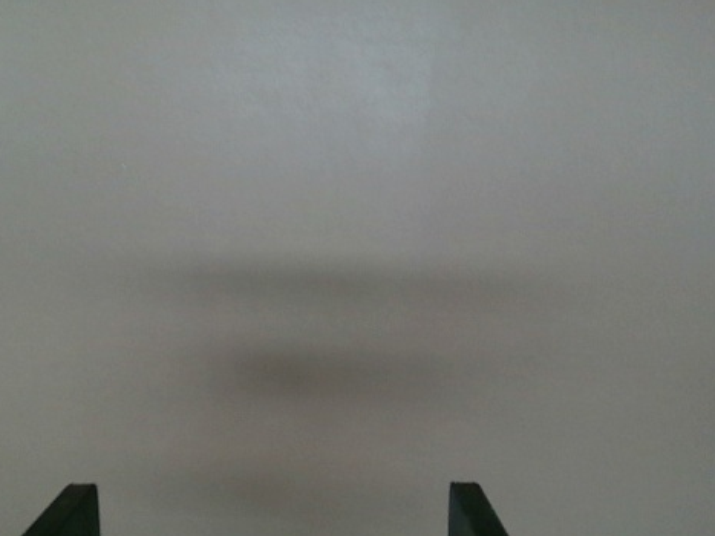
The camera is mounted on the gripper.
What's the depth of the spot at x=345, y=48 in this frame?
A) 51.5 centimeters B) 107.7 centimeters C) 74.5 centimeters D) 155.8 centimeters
A

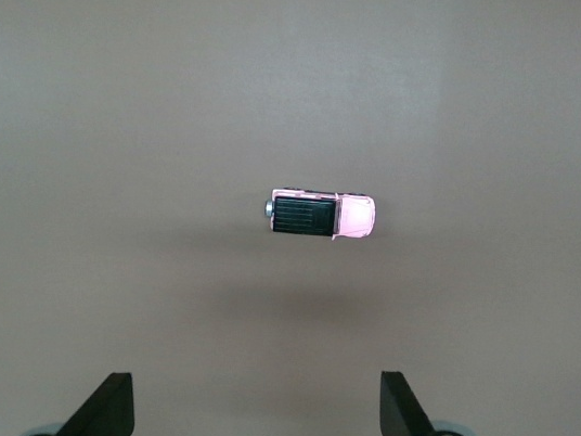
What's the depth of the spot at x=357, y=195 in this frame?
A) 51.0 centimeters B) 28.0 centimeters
A

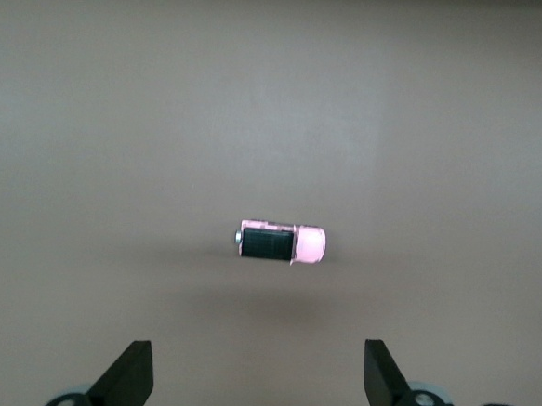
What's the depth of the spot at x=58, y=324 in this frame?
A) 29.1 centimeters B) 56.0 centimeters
B

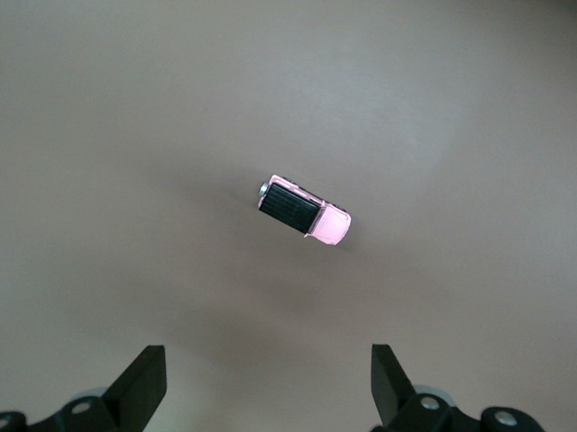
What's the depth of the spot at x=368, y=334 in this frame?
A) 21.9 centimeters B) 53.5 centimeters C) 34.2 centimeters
B

